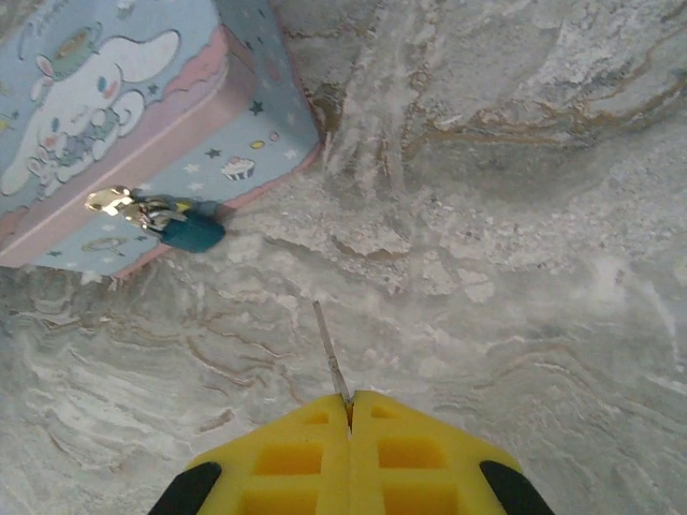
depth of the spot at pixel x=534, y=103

The depth is 17.5 centimeters.

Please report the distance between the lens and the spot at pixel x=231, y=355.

I'd say 22.0 centimeters.

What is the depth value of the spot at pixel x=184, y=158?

Maybe 18.2 centimeters.

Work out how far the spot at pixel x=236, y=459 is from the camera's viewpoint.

Somewhere near 6.6 centimeters.

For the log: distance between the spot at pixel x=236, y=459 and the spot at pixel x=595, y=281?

The distance is about 14.0 centimeters.

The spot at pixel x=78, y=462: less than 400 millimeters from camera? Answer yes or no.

yes

